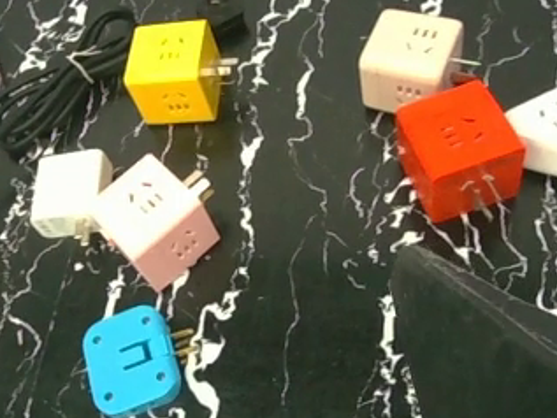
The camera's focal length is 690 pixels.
On which side should I place a label so it stays clear of the pink adapter, left or right?
(A) left
(B) right
Answer:
B
Which half of the photo would you search to find the pink adapter, left or right?
(A) right
(B) left
Answer:
B
